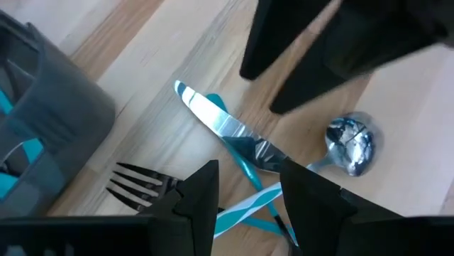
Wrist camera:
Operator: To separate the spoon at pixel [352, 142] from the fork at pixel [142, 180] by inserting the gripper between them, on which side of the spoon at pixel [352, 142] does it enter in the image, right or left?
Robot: left
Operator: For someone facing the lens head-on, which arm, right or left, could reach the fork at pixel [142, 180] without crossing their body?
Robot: right
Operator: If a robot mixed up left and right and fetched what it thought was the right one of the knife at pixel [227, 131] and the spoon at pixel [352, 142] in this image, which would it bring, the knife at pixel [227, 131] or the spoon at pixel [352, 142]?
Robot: the knife
